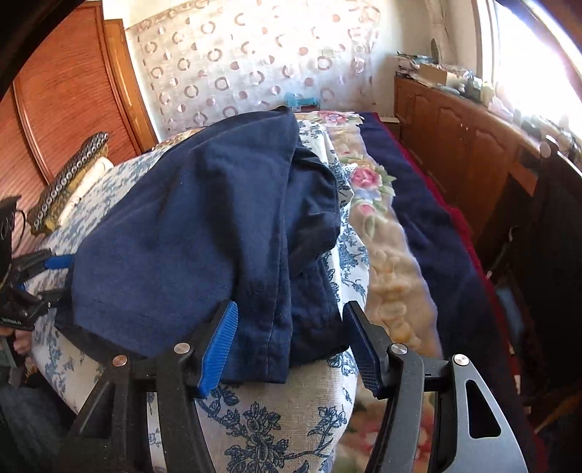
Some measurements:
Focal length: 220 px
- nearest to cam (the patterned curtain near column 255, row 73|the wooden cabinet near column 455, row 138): The wooden cabinet.
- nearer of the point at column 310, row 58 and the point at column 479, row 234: The point at column 479, row 234.
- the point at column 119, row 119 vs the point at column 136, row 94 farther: The point at column 136, row 94.
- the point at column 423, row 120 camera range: 1.1 m.
